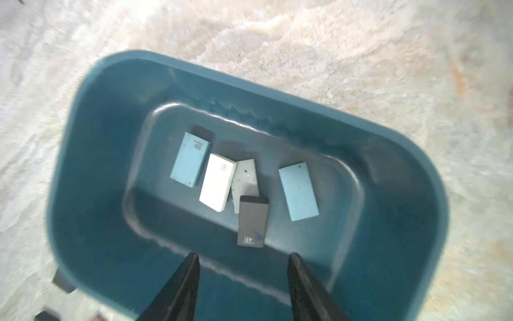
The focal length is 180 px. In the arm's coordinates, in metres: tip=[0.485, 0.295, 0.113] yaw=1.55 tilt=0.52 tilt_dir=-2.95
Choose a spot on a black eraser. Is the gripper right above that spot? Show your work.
Black eraser: pixel (253, 220)
Going straight down, the gripper lands at: (255, 226)
Error right in the picture ≈ -0.001 m
Error up in the picture ≈ 0.005 m
Picture right, in the arm's axes = (cos(yaw), sin(yaw)) = (cos(1.55), sin(1.55)) = (0.021, 1.000)
Picture up, in the arm's axes = (-sin(yaw), cos(yaw)) = (-1.000, 0.021)
Move = error right · picture right + error up · picture up = -0.001 · (0.021, 1.000) + 0.005 · (-1.000, 0.021) = (-0.005, -0.001) m
Target = tip + move = (0.485, 0.295) + (-0.005, -0.001) = (0.480, 0.294) m
Distance to move = √((-0.005)² + (-0.001)²) = 0.005 m
Lined up (within 0.02 m)? 0.005 < 0.02, so yes
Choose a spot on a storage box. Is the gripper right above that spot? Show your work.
Storage box: pixel (110, 83)
Going straight down, the gripper lands at: (255, 226)
Error right in the picture ≈ -0.104 m
Error up in the picture ≈ 0.105 m
Picture right, in the arm's axes = (cos(yaw), sin(yaw)) = (cos(1.55), sin(1.55)) = (0.021, 1.000)
Picture up, in the arm's axes = (-sin(yaw), cos(yaw)) = (-1.000, 0.021)
Move = error right · picture right + error up · picture up = -0.104 · (0.021, 1.000) + 0.105 · (-1.000, 0.021) = (-0.107, -0.102) m
Target = tip + move = (0.485, 0.295) + (-0.107, -0.102) = (0.378, 0.193) m
Distance to move = √((-0.107)² + (-0.102)²) = 0.148 m
Lined up (within 0.02 m)? 0.148 ≥ 0.02, so no
